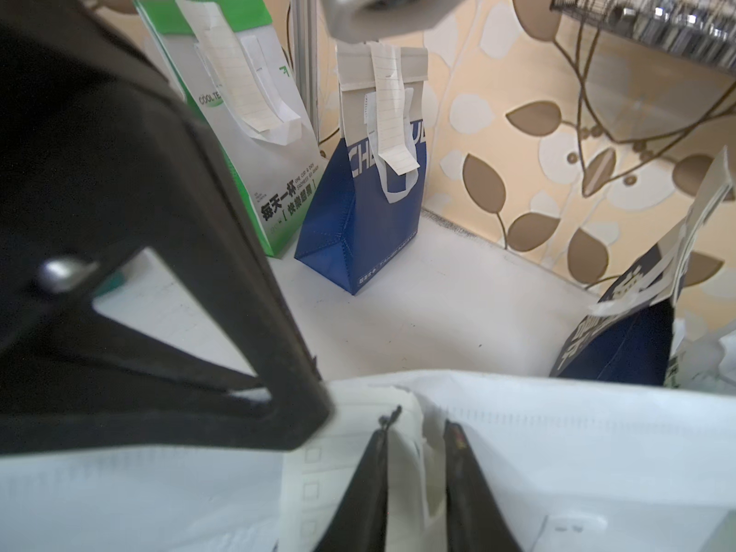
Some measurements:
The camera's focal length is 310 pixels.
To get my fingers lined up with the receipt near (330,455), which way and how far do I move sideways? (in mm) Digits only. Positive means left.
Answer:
+26
